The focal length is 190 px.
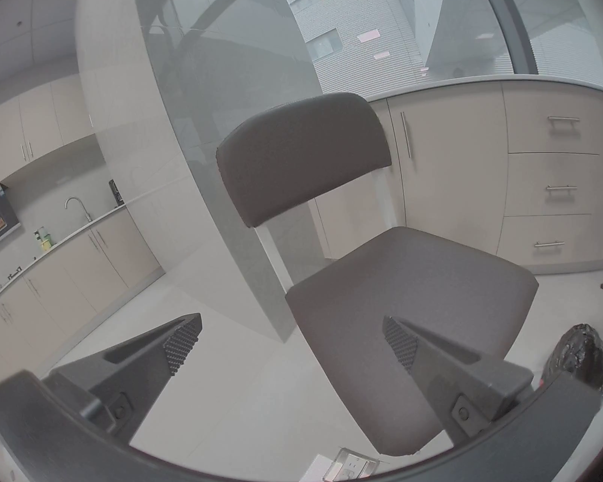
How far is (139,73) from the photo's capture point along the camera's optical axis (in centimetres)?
31.1

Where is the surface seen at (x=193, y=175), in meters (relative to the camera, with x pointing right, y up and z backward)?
(-0.276, 0.164, -0.436)

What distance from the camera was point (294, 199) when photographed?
376 millimetres

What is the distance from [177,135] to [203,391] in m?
0.941

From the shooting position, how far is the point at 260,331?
823mm

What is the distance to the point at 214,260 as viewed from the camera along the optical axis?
0.638 metres

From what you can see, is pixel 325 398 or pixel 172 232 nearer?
pixel 325 398

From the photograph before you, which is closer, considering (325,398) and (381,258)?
(381,258)

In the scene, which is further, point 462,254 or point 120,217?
point 120,217

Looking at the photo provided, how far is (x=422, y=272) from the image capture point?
1.108 ft

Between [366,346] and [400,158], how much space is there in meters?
0.605

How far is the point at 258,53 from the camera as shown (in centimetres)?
56.6

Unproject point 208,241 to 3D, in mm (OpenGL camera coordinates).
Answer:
(-293, -6, -578)

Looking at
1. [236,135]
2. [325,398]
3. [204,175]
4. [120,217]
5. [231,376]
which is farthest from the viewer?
[120,217]

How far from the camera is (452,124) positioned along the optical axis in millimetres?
449

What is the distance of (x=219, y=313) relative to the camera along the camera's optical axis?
104.7 cm

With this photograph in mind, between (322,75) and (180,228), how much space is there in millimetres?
1111

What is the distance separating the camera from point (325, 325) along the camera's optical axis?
0.319 metres

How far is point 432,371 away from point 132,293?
7.100 ft

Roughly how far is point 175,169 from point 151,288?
162.8 centimetres

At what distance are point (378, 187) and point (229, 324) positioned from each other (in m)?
0.953

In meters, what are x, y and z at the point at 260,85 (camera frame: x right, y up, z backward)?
(-0.153, 0.601, -0.601)

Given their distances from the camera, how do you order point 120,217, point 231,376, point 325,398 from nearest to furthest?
point 325,398 < point 231,376 < point 120,217
